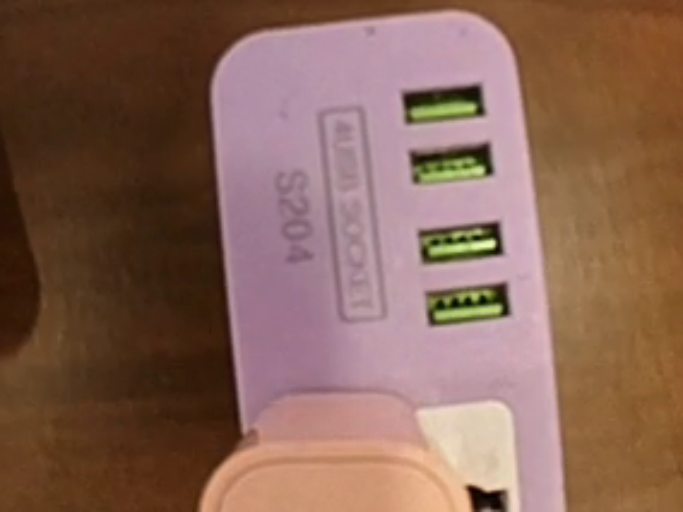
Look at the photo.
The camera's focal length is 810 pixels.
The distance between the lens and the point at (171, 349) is 15.4 cm.
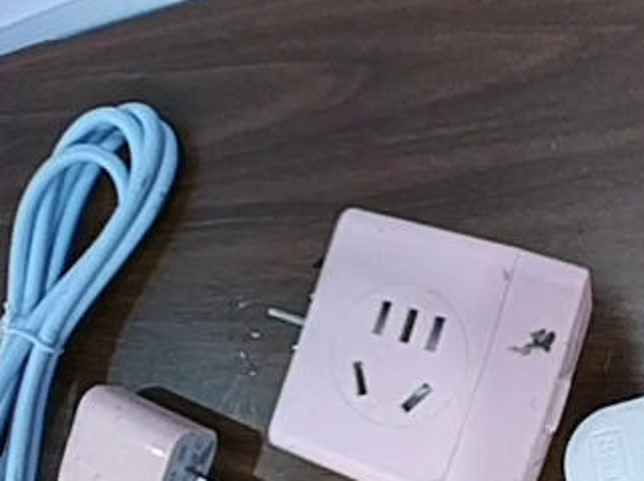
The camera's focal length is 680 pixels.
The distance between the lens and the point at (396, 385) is 14.4 cm.
